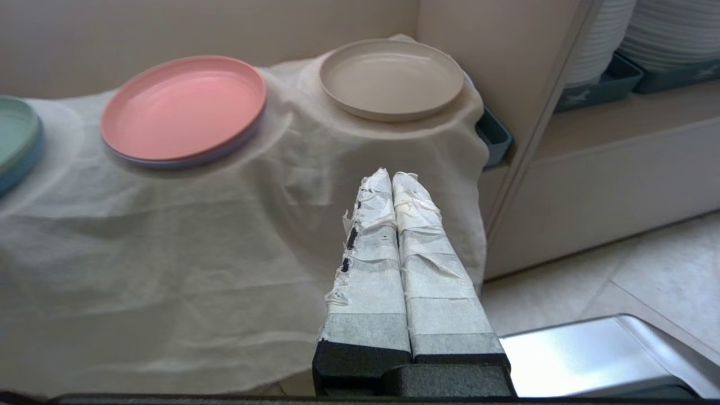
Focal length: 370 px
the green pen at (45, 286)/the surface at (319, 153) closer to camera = No green pen visible.
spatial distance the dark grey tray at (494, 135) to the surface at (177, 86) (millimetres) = 449
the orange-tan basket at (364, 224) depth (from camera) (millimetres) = Not found.
